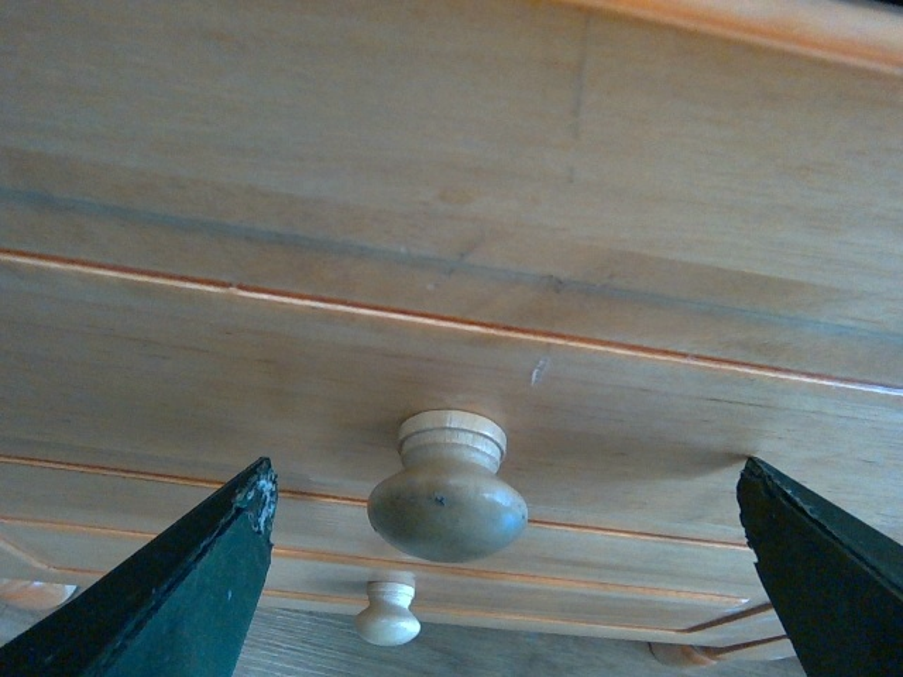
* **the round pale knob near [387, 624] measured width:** 2.0 cm.
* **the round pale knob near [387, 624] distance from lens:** 20.4 cm.
